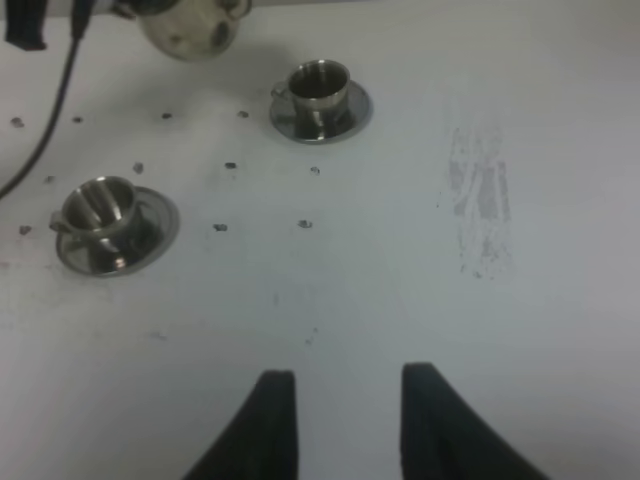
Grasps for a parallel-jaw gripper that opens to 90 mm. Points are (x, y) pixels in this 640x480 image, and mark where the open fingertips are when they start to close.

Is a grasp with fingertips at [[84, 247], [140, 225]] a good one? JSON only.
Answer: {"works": false, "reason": "too_narrow"}

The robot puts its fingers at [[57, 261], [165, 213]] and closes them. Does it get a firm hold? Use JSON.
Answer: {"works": true}

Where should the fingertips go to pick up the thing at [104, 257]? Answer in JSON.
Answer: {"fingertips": [[58, 258], [160, 208]]}

